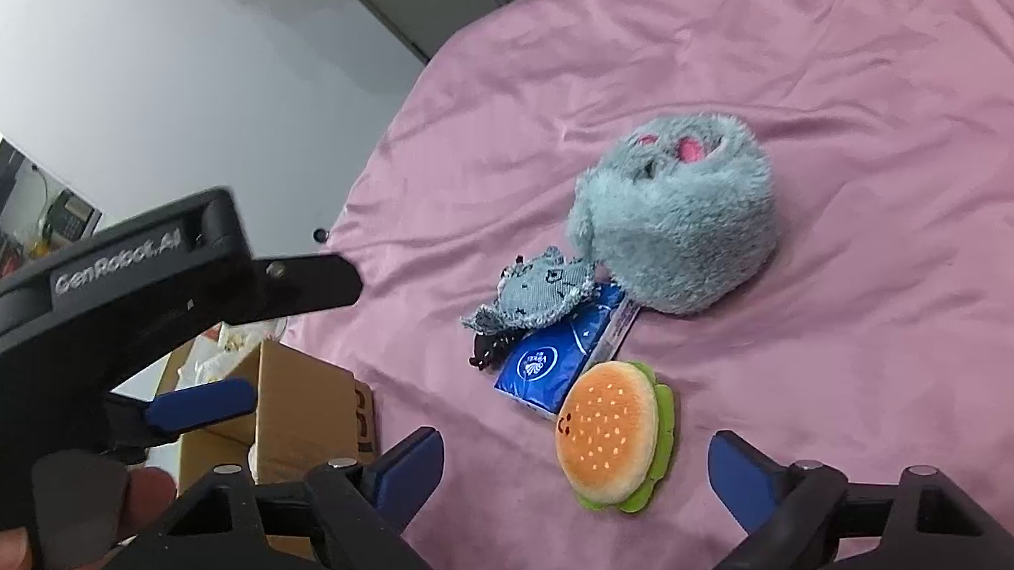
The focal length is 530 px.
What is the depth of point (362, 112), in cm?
141.4
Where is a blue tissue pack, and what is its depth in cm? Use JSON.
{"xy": [559, 360], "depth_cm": 24.4}
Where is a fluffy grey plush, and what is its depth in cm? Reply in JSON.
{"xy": [675, 225], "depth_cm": 19.9}
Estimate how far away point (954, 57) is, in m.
0.20
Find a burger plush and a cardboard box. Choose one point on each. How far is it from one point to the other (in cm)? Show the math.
Burger plush: at (615, 434), depth ≈ 20.0 cm
Cardboard box: at (304, 402), depth ≈ 29.2 cm
Offset in the image plane ≈ 18.2 cm
Depth offset = 29.2 − 20.0 = 9.2 cm
Distance = √(offset in the image plane² + depth offset²) = √(18.2² + 9.2²) = 20.4 cm
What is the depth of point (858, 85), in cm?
23.7
